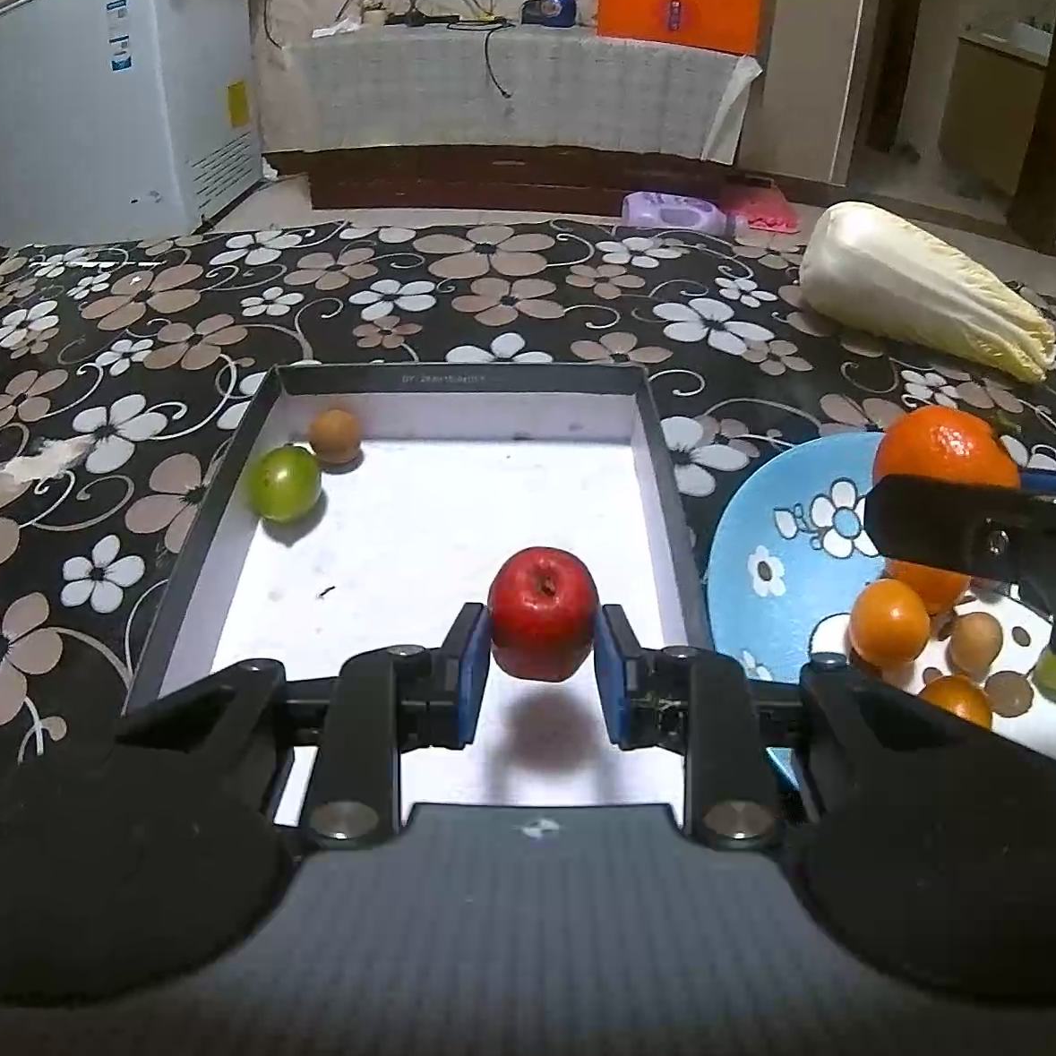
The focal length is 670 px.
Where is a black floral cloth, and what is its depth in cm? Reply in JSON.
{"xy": [454, 287], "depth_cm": 44.6}
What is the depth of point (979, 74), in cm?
233.9
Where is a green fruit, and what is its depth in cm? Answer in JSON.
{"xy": [285, 483], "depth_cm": 25.9}
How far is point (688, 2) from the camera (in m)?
1.338
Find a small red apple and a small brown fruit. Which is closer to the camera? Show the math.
Small red apple: pixel (542, 612), depth ≈ 15.2 cm
Small brown fruit: pixel (333, 434), depth ≈ 29.2 cm
Depths: 15.2 < 29.2
Closer to the camera: small red apple
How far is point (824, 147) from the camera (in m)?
1.906
